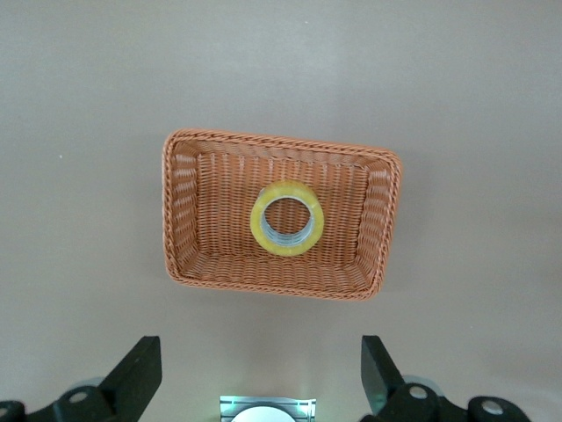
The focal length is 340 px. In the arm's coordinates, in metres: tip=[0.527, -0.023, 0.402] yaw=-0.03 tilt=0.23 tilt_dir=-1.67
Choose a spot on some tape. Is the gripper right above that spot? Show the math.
Tape: at (287, 219)
Where the gripper would land: (280, 174)
Offset right in the image ≈ 0.009 m
Offset up in the image ≈ -0.076 m
Image right, in the arm's axes = (cos(yaw), sin(yaw)) = (cos(-0.03), sin(-0.03)) = (1.000, -0.030)
Image up, in the arm's axes = (-sin(yaw), cos(yaw)) = (0.030, 1.000)
Move = offset right × image right + offset up × image up = 0.009 × (1.000, -0.030) + (-0.076) × (0.030, 1.000) = (0.007, -0.076) m
Goal = tip + move = (0.527, -0.023) + (0.007, -0.076) = (0.534, -0.099) m
Distance to move = √(0.007² + (-0.076)²) = 0.076 m
Lined up (within 0.02 m)? 0.076 ≥ 0.02, so no
